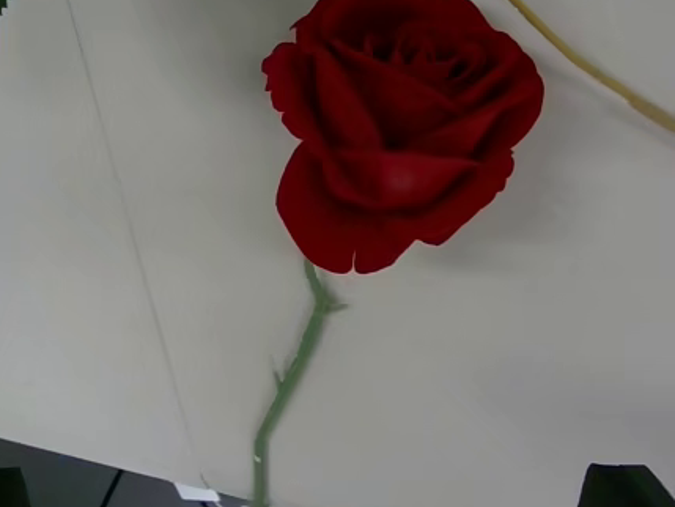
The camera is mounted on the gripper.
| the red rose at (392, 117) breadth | 9.0 centimeters. |
